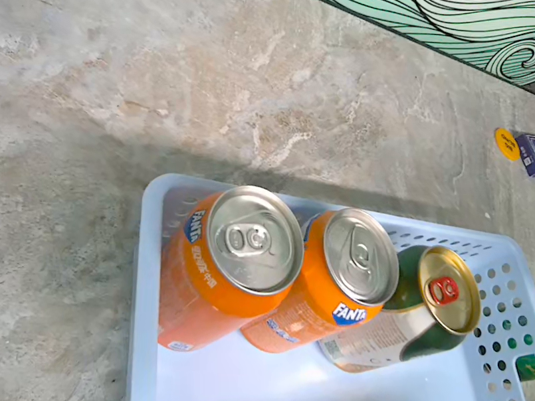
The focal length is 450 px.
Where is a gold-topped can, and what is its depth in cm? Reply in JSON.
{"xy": [430, 315], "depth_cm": 26.8}
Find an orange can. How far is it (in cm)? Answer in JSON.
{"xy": [341, 290], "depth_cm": 24.0}
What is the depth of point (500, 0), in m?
0.657
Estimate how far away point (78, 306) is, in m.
0.273
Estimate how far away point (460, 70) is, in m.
0.683
